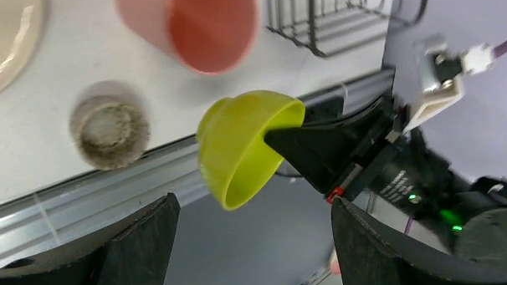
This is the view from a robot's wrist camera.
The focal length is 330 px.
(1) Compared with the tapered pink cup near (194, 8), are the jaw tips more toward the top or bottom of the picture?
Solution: bottom
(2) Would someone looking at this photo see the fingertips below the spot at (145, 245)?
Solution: no
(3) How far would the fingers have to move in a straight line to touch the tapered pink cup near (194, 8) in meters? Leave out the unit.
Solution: 0.249
